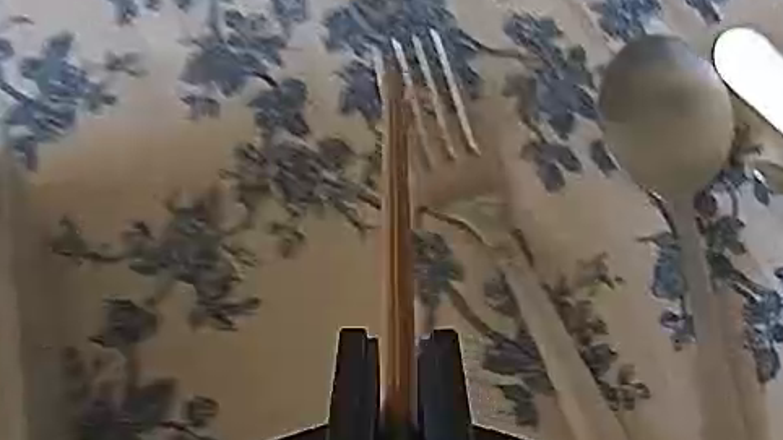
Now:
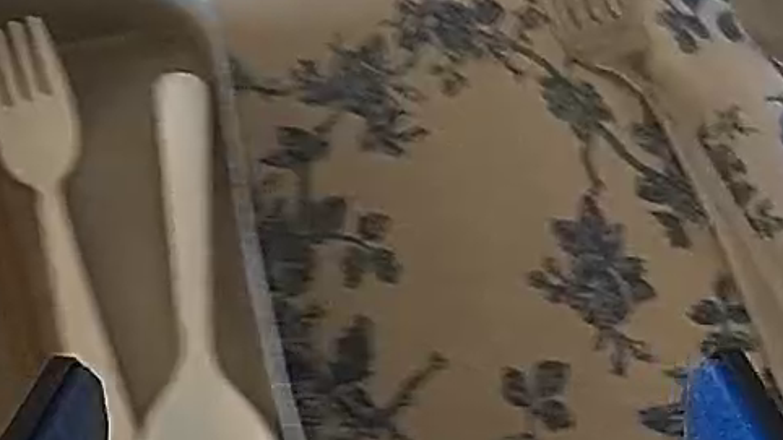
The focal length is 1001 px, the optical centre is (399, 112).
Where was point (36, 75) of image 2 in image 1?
out of view
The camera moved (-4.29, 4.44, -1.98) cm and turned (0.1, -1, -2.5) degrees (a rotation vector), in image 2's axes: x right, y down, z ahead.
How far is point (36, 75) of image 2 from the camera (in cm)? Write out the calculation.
Same point in image 1: out of view, so can't triangulate
Depth by eye ≈ 27.3 cm
